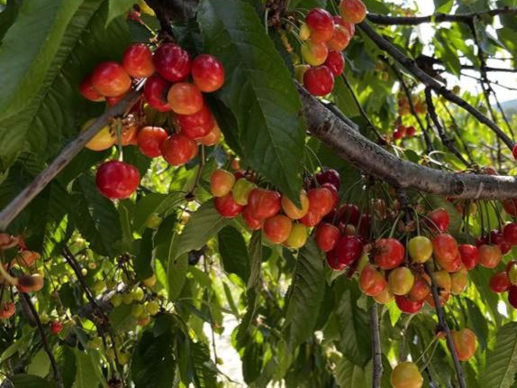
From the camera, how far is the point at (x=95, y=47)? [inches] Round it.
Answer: Looks like 17 inches.
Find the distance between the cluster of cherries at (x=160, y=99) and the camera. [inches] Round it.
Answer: It's about 18 inches away.
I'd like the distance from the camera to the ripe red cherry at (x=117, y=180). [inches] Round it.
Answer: 19 inches from the camera.
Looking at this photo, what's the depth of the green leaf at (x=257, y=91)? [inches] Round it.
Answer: It's about 18 inches away.
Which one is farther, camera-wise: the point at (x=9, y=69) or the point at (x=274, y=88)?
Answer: It's the point at (x=274, y=88).
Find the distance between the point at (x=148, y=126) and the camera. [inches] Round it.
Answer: Around 20 inches.
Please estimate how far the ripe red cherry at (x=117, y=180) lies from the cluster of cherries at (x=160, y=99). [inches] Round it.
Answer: roughly 2 inches
